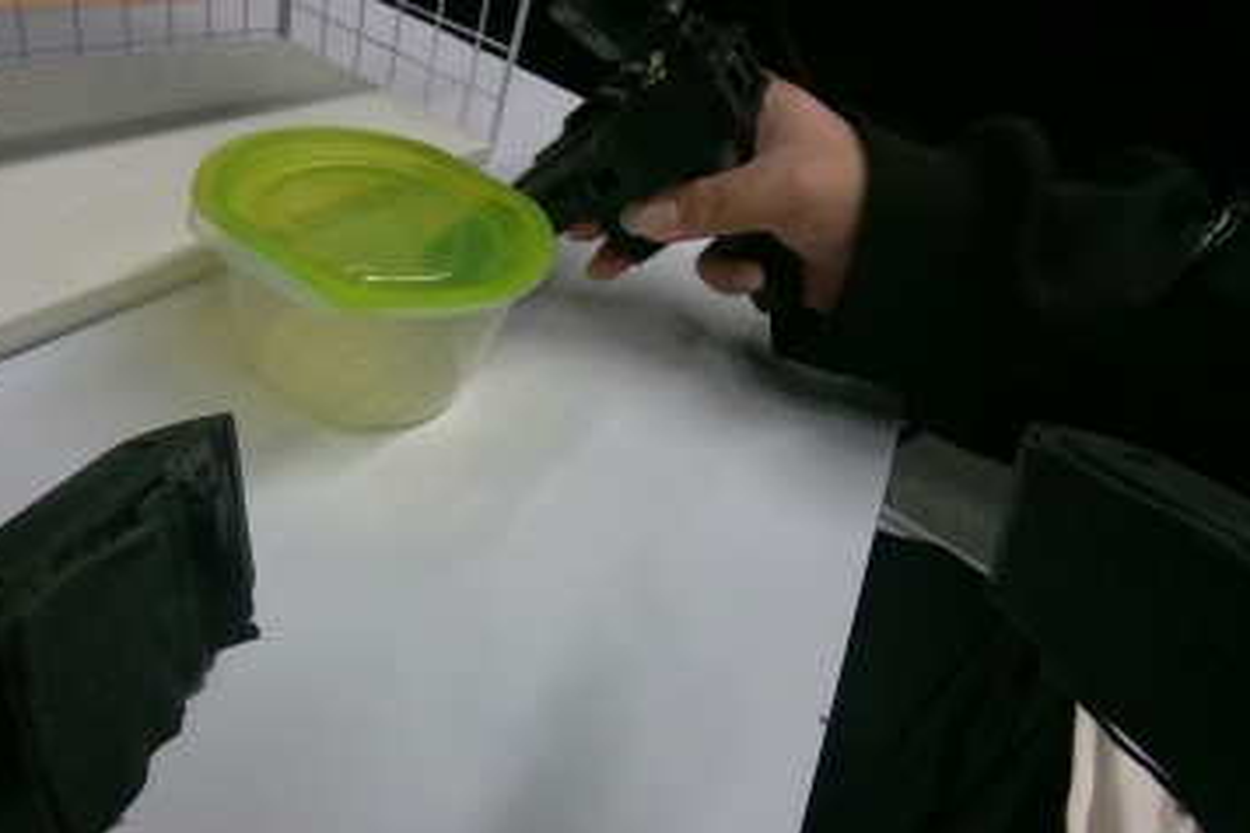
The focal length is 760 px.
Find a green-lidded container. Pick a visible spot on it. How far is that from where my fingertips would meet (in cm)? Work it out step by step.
Where the fingertips would meet: pixel (617, 434), depth ~ 11.2 cm
Green-lidded container: pixel (383, 246), depth ~ 24.3 cm
Ahead = object depth - fingertip depth = 24.3 - 11.2 = 13.1 cm
Right of the fingertips ~ -6.3 cm
Down from the fingertips ~ -5.8 cm
Total distance = sqrt(ahead**2 + right**2 + down**2) = sqrt(13.1**2 + (-6.3)**2 + (-5.8)**2) = 15.7 cm
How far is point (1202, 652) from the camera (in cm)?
6.5
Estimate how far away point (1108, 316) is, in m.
0.28
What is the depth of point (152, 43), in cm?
39.4
